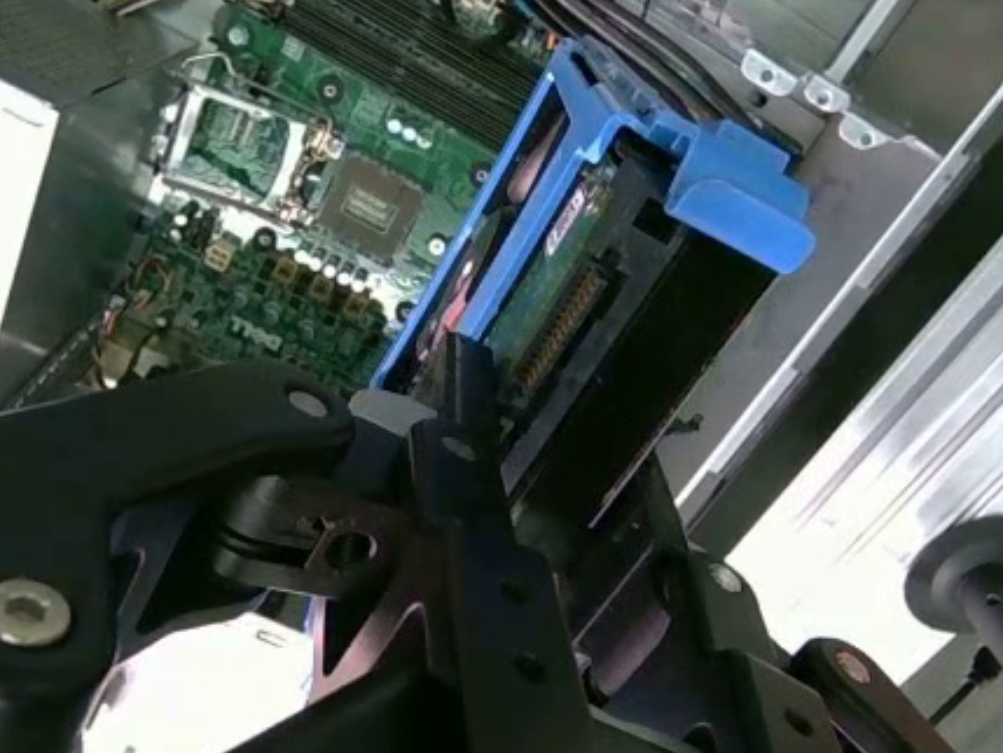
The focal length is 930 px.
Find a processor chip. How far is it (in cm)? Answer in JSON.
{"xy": [372, 206], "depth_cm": 42.1}
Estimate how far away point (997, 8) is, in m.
0.316
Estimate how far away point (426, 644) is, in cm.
8.8
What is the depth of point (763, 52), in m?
0.258
